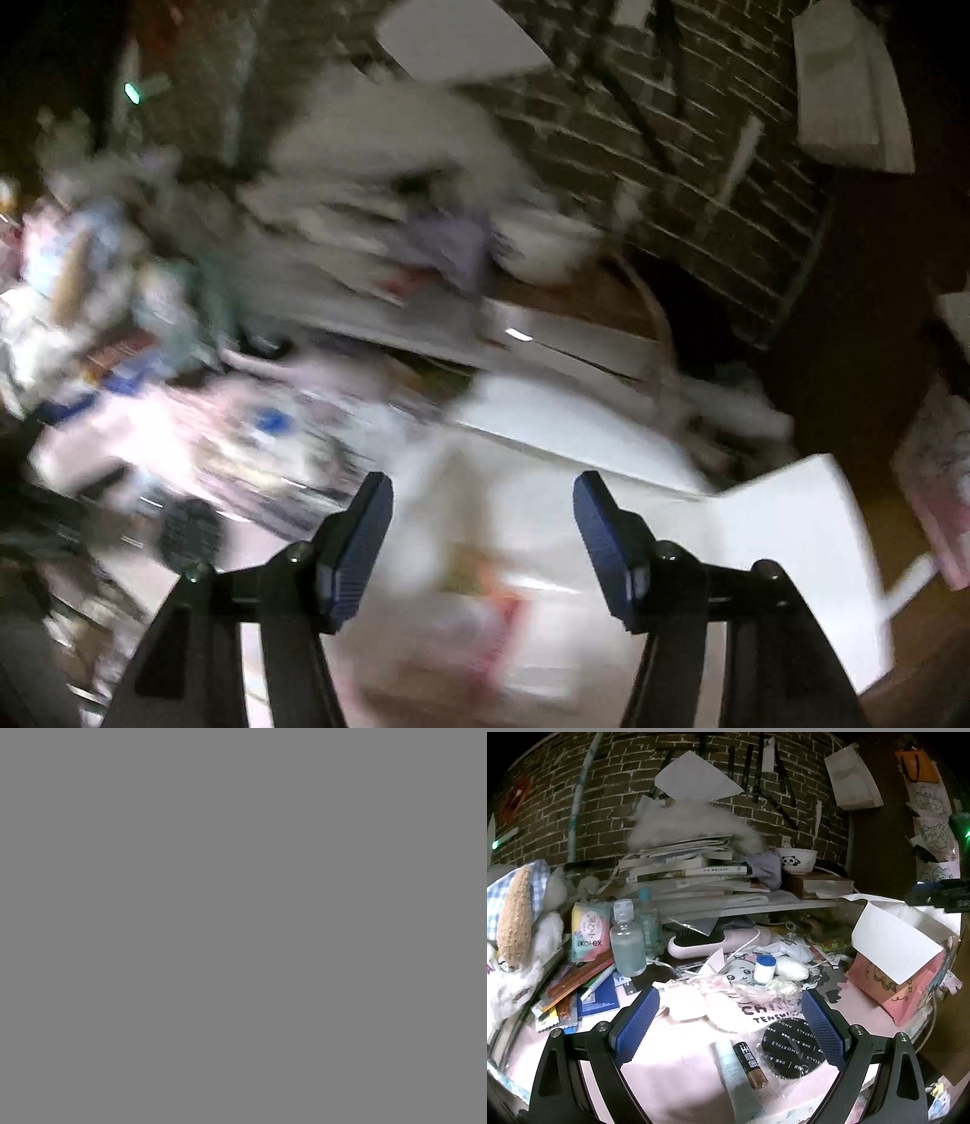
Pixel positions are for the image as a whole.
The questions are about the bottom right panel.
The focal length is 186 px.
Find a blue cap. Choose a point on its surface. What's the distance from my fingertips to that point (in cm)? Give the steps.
Where the fingertips would meet: pixel (727, 986), depth ≈ 13.1 cm
Blue cap: pixel (766, 960), depth ≈ 24.9 cm
Forward = object depth - fingertip depth = 24.9 - 13.1 = 11.8 cm
Right of the fingertips ≈ 5.2 cm
Down from the fingertips ≈ -0.4 cm
Total distance = sqrt(forward^2 + right^2 + down^2) = sqrt(11.8^2 + 5.2^2 + (-0.4)^2) = 12.9 cm
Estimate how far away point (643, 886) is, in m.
0.34
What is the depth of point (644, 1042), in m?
0.15
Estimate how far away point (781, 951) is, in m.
0.34
